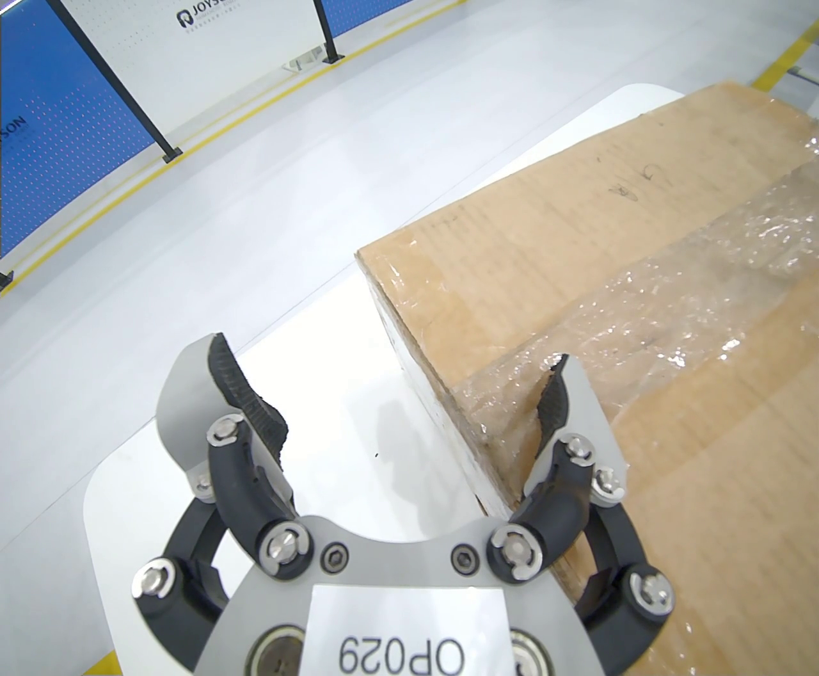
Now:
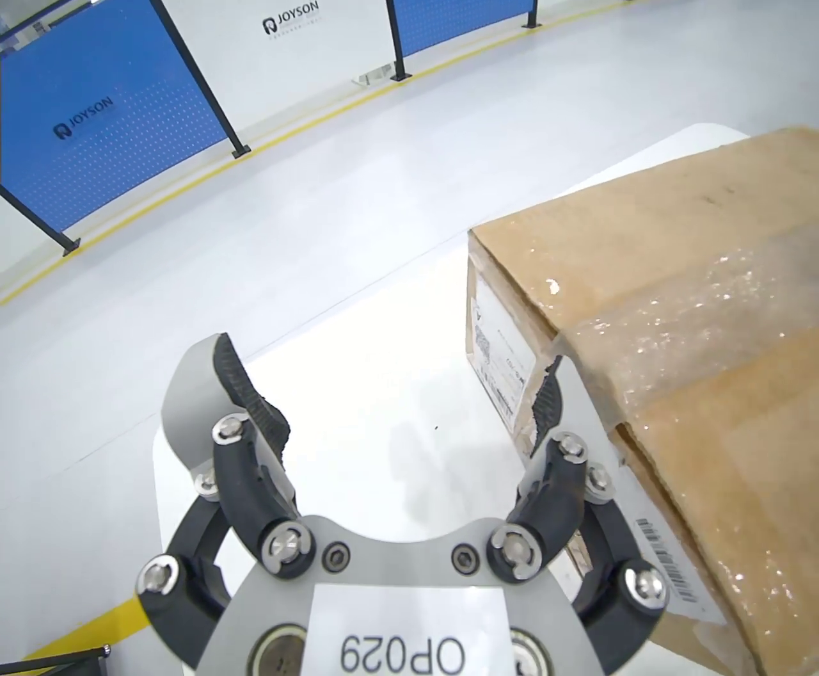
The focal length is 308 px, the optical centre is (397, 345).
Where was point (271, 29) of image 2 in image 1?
[187, 22]
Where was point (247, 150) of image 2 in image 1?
[178, 152]
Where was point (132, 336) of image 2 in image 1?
[80, 370]
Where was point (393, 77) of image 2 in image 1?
[325, 59]
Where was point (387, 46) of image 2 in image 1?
[314, 27]
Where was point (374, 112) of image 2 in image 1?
[309, 99]
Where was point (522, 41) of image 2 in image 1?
[454, 11]
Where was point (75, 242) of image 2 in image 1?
[8, 276]
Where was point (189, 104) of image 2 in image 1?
[108, 111]
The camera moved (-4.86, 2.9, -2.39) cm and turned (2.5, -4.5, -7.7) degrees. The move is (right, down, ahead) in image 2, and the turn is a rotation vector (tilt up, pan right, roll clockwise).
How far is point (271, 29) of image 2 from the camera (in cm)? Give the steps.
In image 1: (187, 22)
Lens distortion: too large to triangulate
Depth by eye: about 184.3 cm
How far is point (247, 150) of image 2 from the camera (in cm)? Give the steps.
In image 1: (178, 152)
Lens distortion: too large to triangulate
Depth by eye: about 224.6 cm
